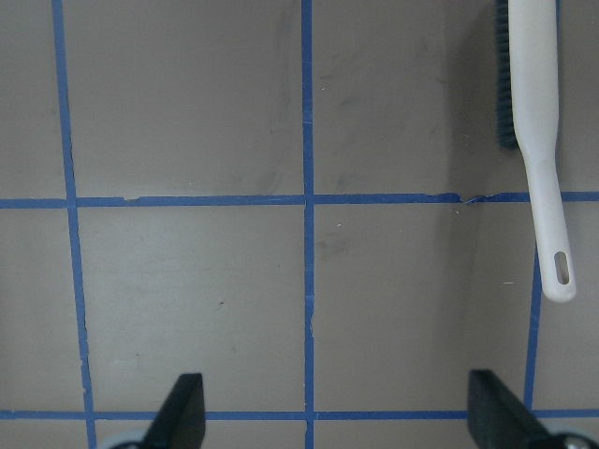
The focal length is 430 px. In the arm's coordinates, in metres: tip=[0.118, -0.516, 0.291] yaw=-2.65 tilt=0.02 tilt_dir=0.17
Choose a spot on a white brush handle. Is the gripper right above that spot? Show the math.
White brush handle: pixel (533, 23)
Where the gripper would land: (320, 256)
Gap right in the picture: about 0.181 m
Gap up in the picture: about 0.208 m
Picture right, in the arm's axes = (cos(yaw), sin(yaw)) = (cos(-2.65), sin(-2.65)) = (-0.882, -0.472)
Picture up, in the arm's axes = (-sin(yaw), cos(yaw)) = (0.472, -0.882)
Move = gap right * picture right + gap up * picture up = 0.181 * (-0.882, -0.472) + 0.208 * (0.472, -0.882) = (-0.061, -0.269) m
Target = tip + move = (0.118, -0.516) + (-0.061, -0.269) = (0.057, -0.785) m
Length of the move = sqrt((-0.061)^2 + (-0.269)^2) = 0.276 m
Lined up (within 0.02 m)? 0.276 >= 0.02, so no
